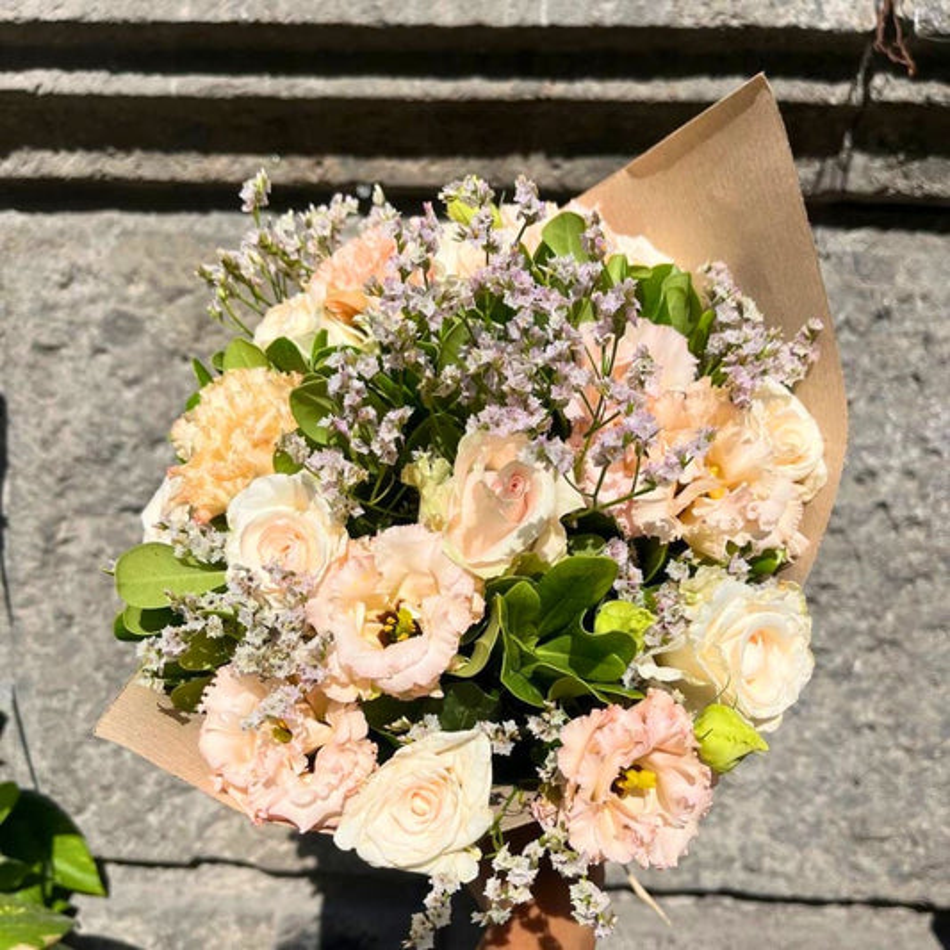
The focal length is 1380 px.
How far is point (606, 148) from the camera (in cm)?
78.0
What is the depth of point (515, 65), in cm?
75.7
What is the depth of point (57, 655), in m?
0.897
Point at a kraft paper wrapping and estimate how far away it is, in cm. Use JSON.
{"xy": [690, 225], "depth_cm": 63.0}
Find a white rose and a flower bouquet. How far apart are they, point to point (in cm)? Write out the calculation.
White rose: at (744, 646), depth ≈ 53.4 cm
Flower bouquet: at (498, 514), depth ≈ 51.4 cm
Difference in the image plane ≈ 10.8 cm
Depth difference = 53.4 − 51.4 = 2.0 cm
Total distance = √(difference in the image plane² + depth difference²) = √(10.8² + 2.0²) = 11.0 cm
